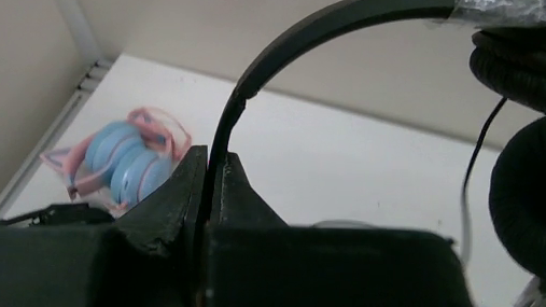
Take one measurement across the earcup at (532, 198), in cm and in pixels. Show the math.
Actual size ≈ 5.6 cm
Endpoints: (532, 123), (532, 271)
Size in the image = 271 - 123 = 148 px
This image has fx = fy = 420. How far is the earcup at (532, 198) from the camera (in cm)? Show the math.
Distance from the camera = focal length × actual size / size in the image = 420 × 5.6 / 148 = 15.9 cm
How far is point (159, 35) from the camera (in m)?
0.707
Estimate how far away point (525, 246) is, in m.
0.160
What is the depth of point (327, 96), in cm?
67.5
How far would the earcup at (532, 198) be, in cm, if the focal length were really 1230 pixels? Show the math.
Distance from the camera = focal length × actual size / size in the image = 1230 × 5.6 / 148 = 46.5 cm
